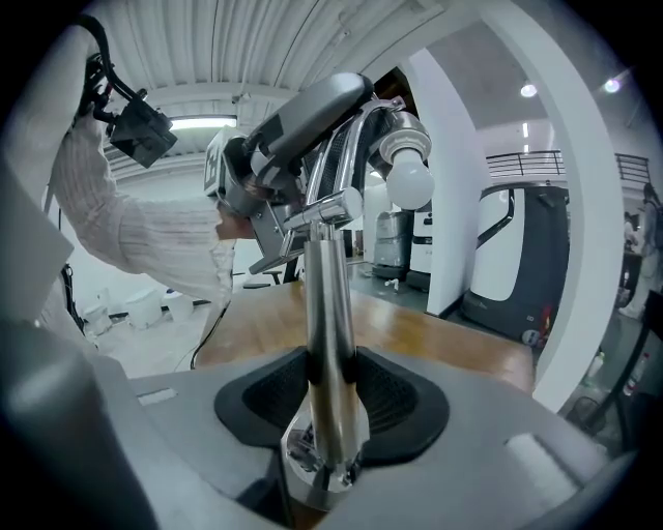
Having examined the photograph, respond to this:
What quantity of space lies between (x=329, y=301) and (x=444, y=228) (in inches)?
45.07

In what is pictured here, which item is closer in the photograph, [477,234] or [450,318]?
[450,318]

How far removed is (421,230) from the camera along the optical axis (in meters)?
1.653

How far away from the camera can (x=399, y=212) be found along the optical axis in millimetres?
2143

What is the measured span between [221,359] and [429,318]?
1.844 ft

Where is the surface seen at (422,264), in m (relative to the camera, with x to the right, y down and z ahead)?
(1.055, -0.034, 1.686)

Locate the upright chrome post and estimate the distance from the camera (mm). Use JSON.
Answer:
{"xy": [332, 311], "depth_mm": 92}

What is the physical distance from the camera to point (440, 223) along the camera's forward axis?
0.907 meters

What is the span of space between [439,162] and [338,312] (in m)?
1.273

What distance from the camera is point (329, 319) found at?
0.092 metres

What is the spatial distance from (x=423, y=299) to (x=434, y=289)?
53.6cm

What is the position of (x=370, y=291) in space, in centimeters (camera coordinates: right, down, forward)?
(47.7, 30.0, 190.4)

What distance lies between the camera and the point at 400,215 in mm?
2121

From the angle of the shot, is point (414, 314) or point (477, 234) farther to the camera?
point (477, 234)

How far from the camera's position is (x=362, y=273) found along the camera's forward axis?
289.3 centimetres

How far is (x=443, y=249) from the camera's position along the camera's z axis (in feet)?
3.033

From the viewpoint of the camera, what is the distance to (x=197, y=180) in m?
1.972

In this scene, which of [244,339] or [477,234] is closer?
[244,339]

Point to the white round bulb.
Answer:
(408, 180)
